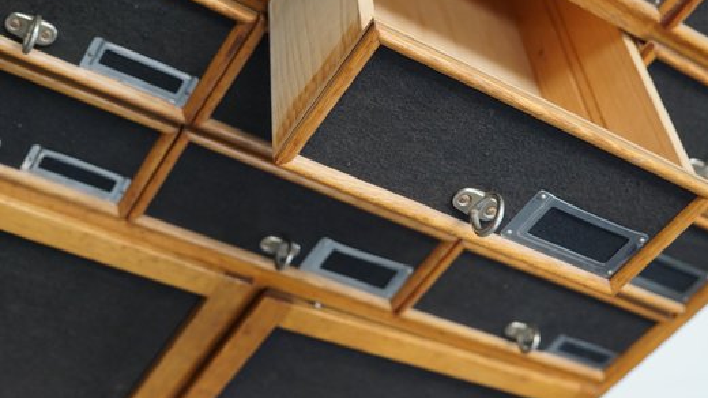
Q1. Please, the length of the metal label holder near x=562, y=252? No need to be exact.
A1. 9cm.

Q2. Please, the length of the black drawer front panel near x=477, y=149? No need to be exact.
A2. 25cm.

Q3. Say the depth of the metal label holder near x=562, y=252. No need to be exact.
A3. 111cm.

